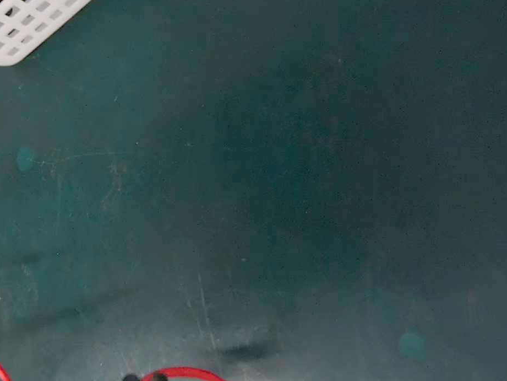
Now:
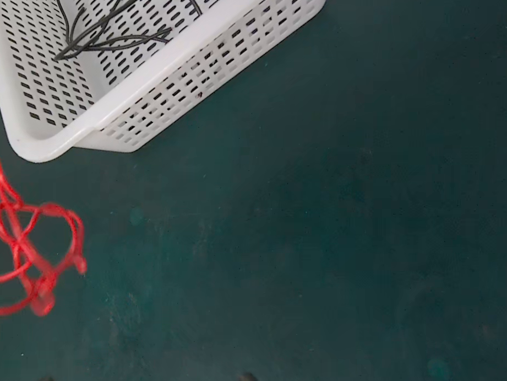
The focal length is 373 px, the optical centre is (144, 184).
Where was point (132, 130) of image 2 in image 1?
[0, 29]
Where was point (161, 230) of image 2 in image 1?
[60, 176]
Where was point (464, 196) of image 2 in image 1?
[460, 119]
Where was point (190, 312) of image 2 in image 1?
[102, 285]
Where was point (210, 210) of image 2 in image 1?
[124, 147]
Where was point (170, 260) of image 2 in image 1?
[74, 217]
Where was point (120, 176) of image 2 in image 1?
[1, 101]
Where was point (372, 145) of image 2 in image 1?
[342, 49]
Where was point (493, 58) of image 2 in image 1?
out of view
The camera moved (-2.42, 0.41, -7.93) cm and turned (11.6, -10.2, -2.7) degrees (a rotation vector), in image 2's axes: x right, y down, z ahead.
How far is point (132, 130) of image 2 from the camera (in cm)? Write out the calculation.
In image 1: (0, 29)
Lens distortion: small, but non-square pixels can throw off triangulation
Depth ≈ 28.2 cm
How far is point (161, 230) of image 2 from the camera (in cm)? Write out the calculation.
In image 1: (60, 176)
Lens distortion: small
Corrected for the turn = (60, 176) rotated by (-11.6, 10.2, 2.7) degrees = (126, 249)
Shift in x = 126 − 161 = -35 px
Pixels from centre = 126 − 144 = -18 px
Depth = (focal length × move right − pixels from centre × move ahead) / shift = (373 × (-2.42) − (-18) × (-7.93)) / (-35) = (-902.66 − 142.74) / (-35) = -1045.4 / (-35) = 29.9 cm
